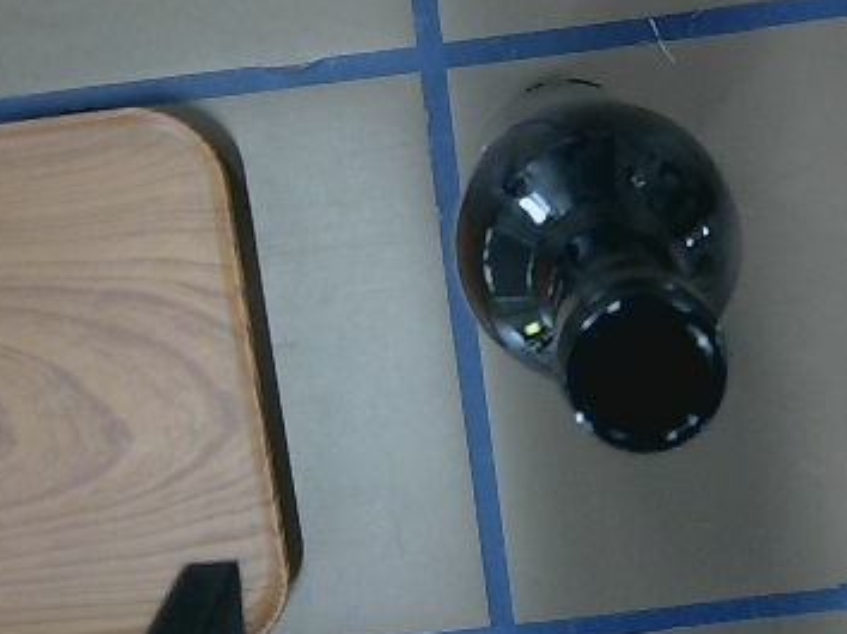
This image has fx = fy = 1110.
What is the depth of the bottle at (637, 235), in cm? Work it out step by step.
Actual size ~ 6.9 cm
Endpoints: (518, 358), (710, 161)
Size in pixels = sqrt((710 - 518)**2 + (358 - 161)**2) = 275 px
Depth = focal length * actual size / size in pixels = 1110 * 6.9 / 275 = 27.9 cm
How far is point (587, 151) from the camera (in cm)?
26.7
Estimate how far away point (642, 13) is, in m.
0.418
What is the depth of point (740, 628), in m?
0.458
